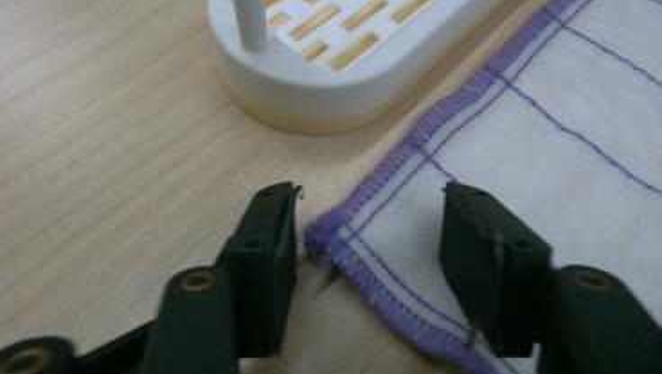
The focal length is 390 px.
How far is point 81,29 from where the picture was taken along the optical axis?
142mm

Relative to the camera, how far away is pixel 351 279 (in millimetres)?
108

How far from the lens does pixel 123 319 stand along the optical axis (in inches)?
4.01

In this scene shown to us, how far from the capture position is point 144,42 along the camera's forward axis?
0.464 ft

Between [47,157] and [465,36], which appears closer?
[47,157]

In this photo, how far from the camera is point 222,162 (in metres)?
0.122

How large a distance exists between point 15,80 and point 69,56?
18 millimetres

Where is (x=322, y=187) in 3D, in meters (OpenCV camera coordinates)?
(-0.002, 0.000, 0.121)

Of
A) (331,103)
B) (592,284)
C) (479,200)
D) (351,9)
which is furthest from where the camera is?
(351,9)

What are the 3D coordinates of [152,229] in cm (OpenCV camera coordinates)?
(-5.1, 1.2, 11.2)

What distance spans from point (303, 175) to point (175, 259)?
4.4cm

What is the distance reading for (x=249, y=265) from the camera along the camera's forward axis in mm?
68

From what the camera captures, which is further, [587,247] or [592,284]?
[587,247]

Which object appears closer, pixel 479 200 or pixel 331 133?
pixel 479 200

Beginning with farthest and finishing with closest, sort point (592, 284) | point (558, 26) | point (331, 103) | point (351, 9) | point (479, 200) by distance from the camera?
point (558, 26)
point (351, 9)
point (331, 103)
point (479, 200)
point (592, 284)

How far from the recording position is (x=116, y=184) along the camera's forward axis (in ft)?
0.385

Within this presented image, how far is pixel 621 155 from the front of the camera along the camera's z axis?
0.131 metres

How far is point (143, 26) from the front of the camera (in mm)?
145

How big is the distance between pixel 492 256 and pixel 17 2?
0.183 m

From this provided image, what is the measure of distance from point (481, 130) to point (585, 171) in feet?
0.121

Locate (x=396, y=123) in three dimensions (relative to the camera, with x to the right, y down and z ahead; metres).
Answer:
(0.022, -0.022, 0.132)

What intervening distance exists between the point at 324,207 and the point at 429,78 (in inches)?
2.49

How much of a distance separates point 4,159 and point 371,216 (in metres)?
0.112
